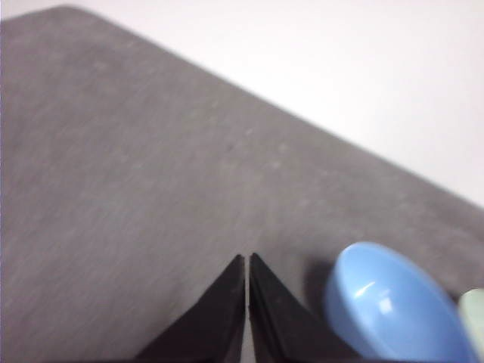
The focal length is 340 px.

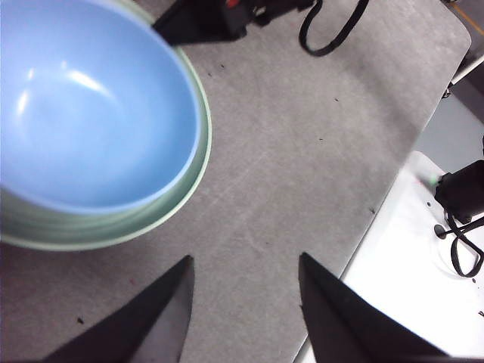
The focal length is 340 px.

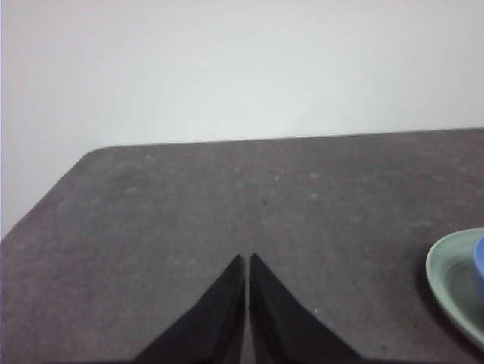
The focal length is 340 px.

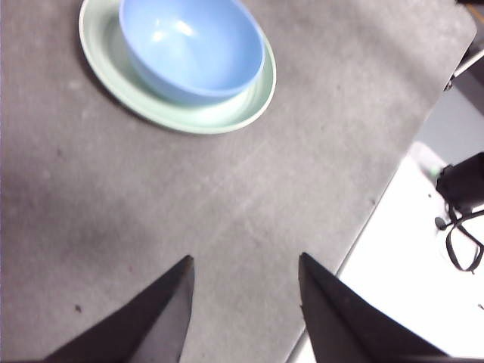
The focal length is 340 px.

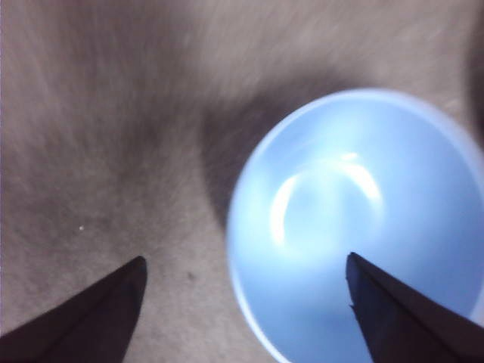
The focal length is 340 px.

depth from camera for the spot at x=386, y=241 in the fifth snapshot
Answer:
Looking through the camera, the spot at x=386, y=241 in the fifth snapshot is about 209 mm away.
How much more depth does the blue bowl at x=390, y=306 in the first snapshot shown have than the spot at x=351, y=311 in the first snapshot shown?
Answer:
Compared with the spot at x=351, y=311 in the first snapshot shown, the blue bowl at x=390, y=306 in the first snapshot shown is farther from the lens by 86 mm.
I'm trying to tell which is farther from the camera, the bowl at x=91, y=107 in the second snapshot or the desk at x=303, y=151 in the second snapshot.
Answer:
Measured from the camera, the farther of the bowl at x=91, y=107 in the second snapshot and the desk at x=303, y=151 in the second snapshot is the desk.
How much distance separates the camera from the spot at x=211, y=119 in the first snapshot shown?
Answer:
Judging by eye, the spot at x=211, y=119 in the first snapshot shown is 527 mm from the camera.
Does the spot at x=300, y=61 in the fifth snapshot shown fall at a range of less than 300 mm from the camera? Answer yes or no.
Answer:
yes
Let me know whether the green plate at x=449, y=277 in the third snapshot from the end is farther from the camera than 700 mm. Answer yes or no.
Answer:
no
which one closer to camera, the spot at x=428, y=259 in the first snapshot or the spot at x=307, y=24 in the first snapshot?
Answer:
From the camera's viewpoint, the closer of the spot at x=428, y=259 in the first snapshot and the spot at x=307, y=24 in the first snapshot is the spot at x=428, y=259 in the first snapshot.
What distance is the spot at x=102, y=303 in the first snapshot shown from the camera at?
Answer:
The spot at x=102, y=303 in the first snapshot shown sits 227 mm from the camera.
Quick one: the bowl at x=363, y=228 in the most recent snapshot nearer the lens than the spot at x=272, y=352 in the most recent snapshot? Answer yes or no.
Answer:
no
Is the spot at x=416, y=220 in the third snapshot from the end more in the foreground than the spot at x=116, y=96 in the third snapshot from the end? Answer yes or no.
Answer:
yes
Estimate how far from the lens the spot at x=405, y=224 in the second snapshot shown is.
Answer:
The distance from the camera to the spot at x=405, y=224 in the second snapshot shown is 429 mm.
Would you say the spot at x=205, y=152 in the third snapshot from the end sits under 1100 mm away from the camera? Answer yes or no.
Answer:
yes
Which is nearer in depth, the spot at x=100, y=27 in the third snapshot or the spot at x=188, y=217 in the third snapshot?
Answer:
Between the spot at x=100, y=27 in the third snapshot and the spot at x=188, y=217 in the third snapshot, the lens is nearest to the spot at x=188, y=217 in the third snapshot.
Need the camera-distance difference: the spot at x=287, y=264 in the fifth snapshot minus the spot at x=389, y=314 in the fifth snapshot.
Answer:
The spot at x=287, y=264 in the fifth snapshot is farther from the camera than the spot at x=389, y=314 in the fifth snapshot by 110 mm.
